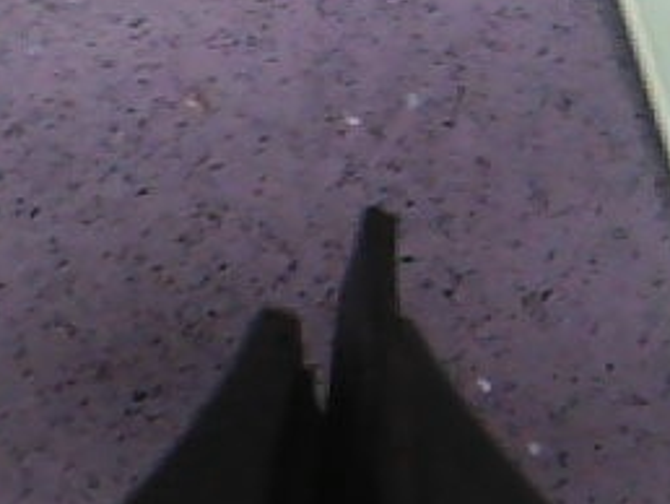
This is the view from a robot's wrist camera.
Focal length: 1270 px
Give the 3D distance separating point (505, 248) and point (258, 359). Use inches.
7.7 in.
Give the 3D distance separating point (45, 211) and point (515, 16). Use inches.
4.9 in.
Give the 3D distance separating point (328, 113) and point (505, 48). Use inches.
1.9 in.
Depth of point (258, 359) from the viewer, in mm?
114 mm.
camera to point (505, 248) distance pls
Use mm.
304 mm.
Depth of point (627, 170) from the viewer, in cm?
30.8 cm.
